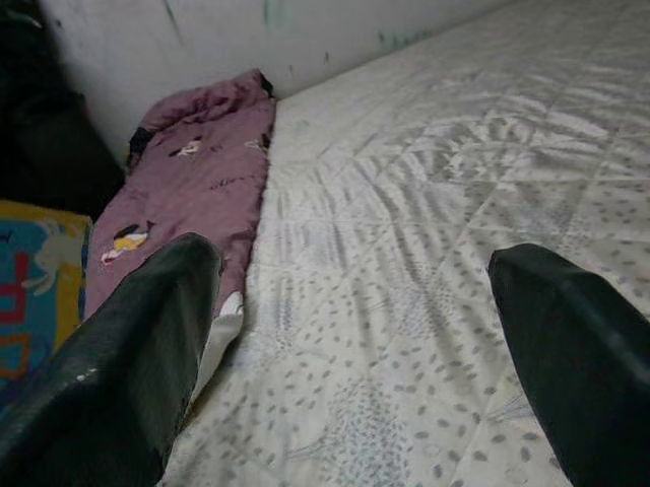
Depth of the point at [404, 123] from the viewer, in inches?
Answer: Approximately 30.5 inches
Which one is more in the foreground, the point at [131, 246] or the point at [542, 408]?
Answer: The point at [542, 408]
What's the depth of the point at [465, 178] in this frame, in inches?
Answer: Approximately 21.0 inches
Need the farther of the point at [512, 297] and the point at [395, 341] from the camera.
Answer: The point at [395, 341]
